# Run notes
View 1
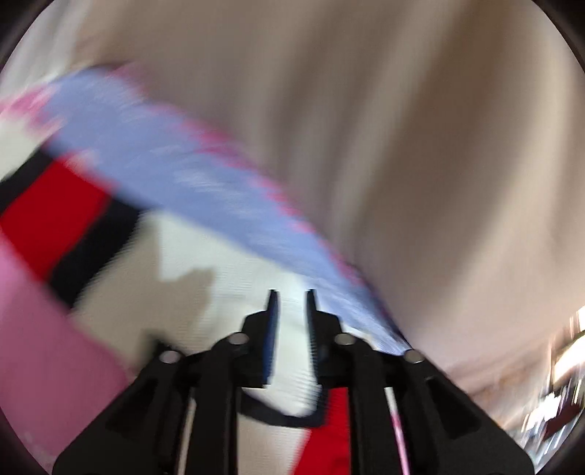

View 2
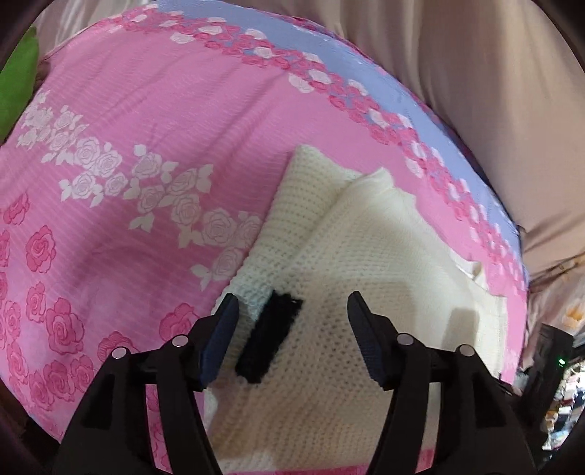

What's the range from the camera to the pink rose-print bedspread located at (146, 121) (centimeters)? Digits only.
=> 13.6
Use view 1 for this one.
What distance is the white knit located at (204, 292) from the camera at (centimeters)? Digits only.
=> 25.0
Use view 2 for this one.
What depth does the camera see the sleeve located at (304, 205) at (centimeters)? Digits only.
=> 14.8
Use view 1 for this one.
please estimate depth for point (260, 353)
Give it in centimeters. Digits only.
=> 7.4
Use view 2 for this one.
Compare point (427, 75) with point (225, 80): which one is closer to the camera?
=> point (225, 80)
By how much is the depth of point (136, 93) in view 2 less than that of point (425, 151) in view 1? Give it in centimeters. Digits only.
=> 10.9
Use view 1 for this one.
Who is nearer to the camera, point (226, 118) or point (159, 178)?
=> point (159, 178)
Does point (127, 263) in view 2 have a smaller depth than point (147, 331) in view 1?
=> Yes.
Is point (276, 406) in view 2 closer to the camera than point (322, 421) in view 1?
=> Yes.
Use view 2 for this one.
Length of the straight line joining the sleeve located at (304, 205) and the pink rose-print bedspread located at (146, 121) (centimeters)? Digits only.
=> 14.8
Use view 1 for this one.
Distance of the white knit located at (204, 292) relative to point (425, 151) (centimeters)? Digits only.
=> 33.4
